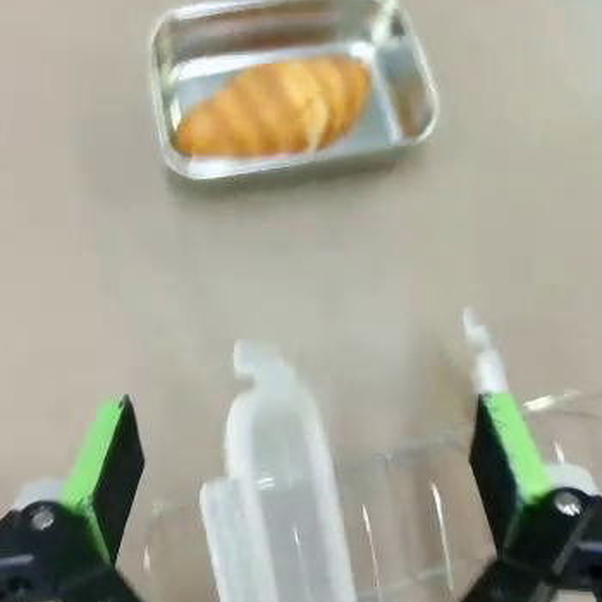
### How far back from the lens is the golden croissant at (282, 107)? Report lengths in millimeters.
About 411 millimeters.

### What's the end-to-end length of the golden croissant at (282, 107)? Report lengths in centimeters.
About 12.8 centimeters.

